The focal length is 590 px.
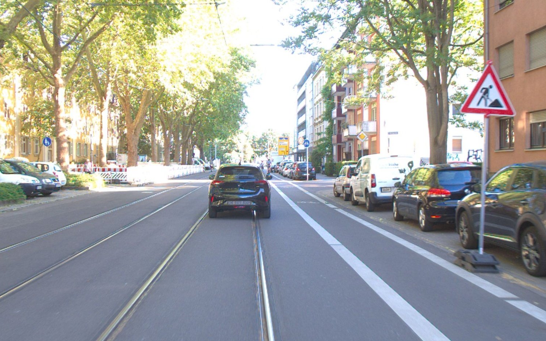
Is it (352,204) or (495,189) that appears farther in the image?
(352,204)

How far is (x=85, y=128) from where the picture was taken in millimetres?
78143

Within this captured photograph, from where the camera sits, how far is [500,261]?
932 centimetres

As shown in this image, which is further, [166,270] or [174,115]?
[174,115]

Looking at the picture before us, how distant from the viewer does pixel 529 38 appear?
23028 millimetres

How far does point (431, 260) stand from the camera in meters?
9.53

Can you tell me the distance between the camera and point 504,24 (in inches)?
981

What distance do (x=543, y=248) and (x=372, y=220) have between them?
26.5ft

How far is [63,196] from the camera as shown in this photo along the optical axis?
87.1ft

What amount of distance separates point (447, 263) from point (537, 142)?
16.1m

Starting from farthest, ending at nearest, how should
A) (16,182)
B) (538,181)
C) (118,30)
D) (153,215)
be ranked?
1. (118,30)
2. (16,182)
3. (153,215)
4. (538,181)

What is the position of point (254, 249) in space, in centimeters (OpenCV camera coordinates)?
(-33, 132, 1024)

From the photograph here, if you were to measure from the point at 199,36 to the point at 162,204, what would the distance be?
98.0 ft

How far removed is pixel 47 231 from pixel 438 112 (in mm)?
19049

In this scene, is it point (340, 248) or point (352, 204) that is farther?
point (352, 204)

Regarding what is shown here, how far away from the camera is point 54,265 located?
8.78 m

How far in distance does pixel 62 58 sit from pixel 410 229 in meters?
35.4

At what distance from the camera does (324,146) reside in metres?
73.5

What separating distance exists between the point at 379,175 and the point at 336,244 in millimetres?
8272

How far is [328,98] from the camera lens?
74.7 m

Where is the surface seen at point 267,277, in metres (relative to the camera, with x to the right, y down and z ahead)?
(-0.07, 1.35, 7.78)

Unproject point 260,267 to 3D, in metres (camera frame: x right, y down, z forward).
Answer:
(-0.18, 1.34, 8.53)

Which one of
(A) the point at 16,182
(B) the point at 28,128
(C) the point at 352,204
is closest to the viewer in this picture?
(C) the point at 352,204
